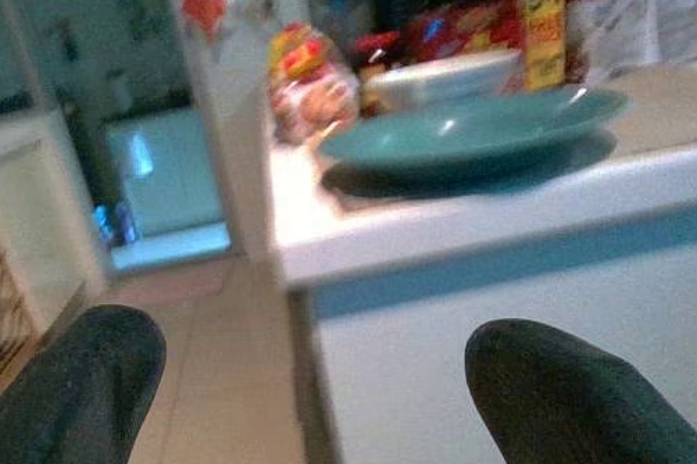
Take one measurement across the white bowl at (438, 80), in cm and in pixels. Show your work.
True size ≈ 14.2 cm
Opposite edges: (373, 93), (515, 67)
Apparent size = sqrt((515 - 373)^2 + (93 - 67)^2) = 144 px
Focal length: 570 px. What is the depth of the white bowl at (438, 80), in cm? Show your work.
Distance = focal length * true size / apparent size = 570 * 14.2 / 144 = 56.2 cm
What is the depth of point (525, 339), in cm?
8.9
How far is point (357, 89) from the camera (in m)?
0.699
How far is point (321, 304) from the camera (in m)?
0.423
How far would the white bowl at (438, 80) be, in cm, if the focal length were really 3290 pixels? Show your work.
Distance = focal length * true size / apparent size = 3290 * 14.2 / 144 = 324.4 cm
